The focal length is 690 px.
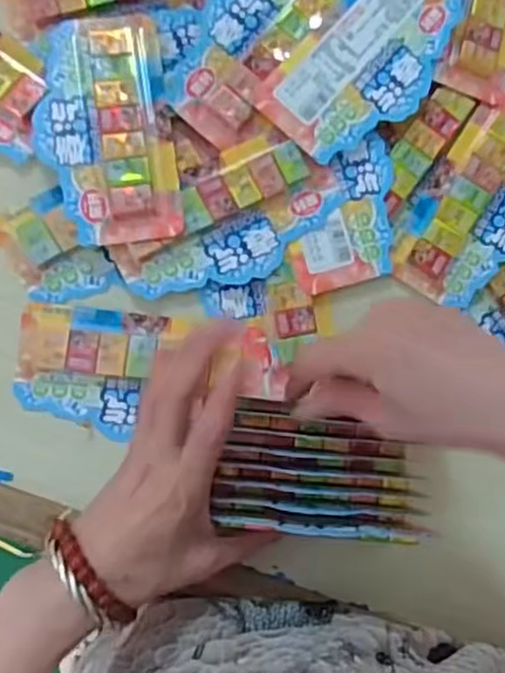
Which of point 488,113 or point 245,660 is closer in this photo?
point 245,660

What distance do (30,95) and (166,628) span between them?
1.073 ft

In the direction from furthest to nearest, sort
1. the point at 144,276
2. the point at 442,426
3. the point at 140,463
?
the point at 144,276, the point at 140,463, the point at 442,426

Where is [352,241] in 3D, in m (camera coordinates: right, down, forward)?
(0.067, -0.061, 0.446)

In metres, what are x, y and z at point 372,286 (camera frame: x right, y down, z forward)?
(0.082, -0.033, 0.458)

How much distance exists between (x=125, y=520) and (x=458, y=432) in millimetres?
176

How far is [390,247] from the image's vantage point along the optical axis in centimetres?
45.0

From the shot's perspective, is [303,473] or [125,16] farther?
[125,16]

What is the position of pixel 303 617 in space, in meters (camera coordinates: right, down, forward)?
(0.031, 0.164, 0.398)

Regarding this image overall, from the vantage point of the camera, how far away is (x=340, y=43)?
0.44 metres

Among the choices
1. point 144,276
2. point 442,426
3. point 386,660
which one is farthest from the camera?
point 144,276

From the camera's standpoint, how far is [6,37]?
46.2cm

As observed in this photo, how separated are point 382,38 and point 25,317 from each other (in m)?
0.28

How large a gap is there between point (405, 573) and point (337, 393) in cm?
17.2

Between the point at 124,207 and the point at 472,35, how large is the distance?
255 millimetres

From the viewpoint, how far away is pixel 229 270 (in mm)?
446

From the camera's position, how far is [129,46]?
0.45m

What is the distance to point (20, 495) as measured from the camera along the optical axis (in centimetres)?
44.3

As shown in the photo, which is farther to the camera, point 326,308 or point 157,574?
point 326,308

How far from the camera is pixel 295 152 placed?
0.44 metres

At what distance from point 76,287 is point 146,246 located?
5.0cm

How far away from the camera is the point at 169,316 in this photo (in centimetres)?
44.9

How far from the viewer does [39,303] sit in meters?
0.45
